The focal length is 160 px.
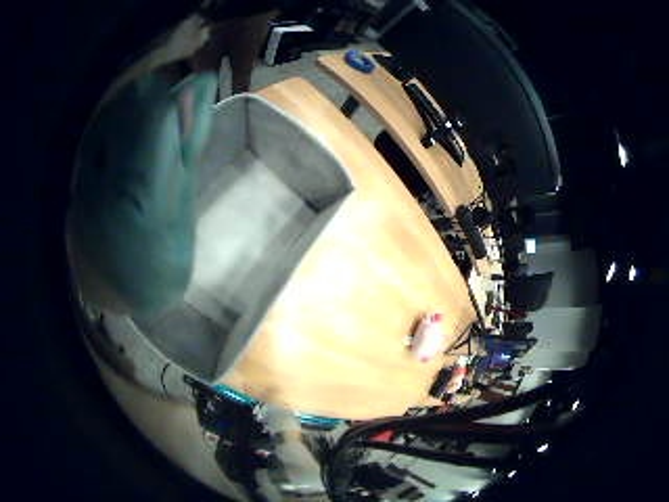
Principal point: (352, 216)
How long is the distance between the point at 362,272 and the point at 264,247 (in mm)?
239

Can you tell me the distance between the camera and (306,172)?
0.824ft

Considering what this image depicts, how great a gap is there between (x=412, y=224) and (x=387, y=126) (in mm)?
329

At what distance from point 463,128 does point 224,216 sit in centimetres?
72.7

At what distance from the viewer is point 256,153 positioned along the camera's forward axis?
275 millimetres

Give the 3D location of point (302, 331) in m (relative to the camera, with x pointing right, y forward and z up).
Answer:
(-0.106, 0.300, -0.227)

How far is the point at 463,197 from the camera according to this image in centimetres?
61.2

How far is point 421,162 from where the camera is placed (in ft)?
1.553

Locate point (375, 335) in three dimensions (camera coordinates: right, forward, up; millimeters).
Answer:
(70, 386, -301)

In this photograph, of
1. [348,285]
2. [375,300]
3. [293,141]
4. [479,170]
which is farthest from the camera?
[479,170]

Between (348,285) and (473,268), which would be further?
(473,268)

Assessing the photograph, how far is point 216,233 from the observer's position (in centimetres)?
23.5

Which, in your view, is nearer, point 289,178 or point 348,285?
point 289,178

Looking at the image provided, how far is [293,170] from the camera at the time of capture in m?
0.262

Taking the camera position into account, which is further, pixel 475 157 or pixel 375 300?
pixel 475 157

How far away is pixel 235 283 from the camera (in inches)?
9.49

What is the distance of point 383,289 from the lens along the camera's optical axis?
41.6cm

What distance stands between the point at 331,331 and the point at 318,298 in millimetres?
94

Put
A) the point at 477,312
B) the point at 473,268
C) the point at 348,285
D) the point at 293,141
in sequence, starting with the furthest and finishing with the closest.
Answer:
the point at 477,312 → the point at 473,268 → the point at 348,285 → the point at 293,141

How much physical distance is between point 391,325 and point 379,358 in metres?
0.115

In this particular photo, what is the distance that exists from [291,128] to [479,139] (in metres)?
0.597

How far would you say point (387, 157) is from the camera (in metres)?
0.851

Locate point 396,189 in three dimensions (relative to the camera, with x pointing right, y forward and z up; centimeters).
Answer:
(14.7, 48.4, 12.5)
